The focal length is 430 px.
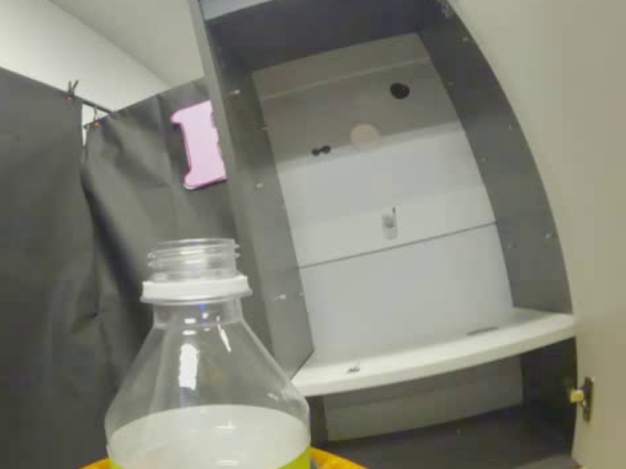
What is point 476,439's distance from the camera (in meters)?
0.605

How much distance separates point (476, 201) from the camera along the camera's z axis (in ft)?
2.034

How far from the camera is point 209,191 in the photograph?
3.676ft

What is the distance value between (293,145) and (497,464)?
645 millimetres

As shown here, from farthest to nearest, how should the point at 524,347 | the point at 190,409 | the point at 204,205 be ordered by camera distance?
the point at 204,205
the point at 524,347
the point at 190,409

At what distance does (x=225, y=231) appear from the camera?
3.555 feet

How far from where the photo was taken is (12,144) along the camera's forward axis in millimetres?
1028

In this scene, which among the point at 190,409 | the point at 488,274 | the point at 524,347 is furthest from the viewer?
the point at 488,274

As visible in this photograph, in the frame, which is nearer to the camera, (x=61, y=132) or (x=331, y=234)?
(x=331, y=234)

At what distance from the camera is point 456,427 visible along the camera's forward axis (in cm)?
66.9

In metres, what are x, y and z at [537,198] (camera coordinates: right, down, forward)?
(0.285, -0.049, 0.478)

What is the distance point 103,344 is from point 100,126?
79.1 cm

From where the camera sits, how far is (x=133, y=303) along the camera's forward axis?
103.9cm

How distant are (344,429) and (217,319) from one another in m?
0.713

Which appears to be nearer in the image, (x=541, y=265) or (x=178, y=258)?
(x=178, y=258)

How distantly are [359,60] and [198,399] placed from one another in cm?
68.7

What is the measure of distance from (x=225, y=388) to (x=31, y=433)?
1044 mm

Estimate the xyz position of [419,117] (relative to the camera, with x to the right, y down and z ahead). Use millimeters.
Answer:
(177, -206, 642)

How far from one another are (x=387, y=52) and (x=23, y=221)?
1042mm

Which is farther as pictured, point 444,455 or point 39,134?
point 39,134

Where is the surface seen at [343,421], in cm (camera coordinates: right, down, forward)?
(7.4, 38.4, 71.2)

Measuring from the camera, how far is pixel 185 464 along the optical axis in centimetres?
9.0

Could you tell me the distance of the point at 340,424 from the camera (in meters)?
0.712
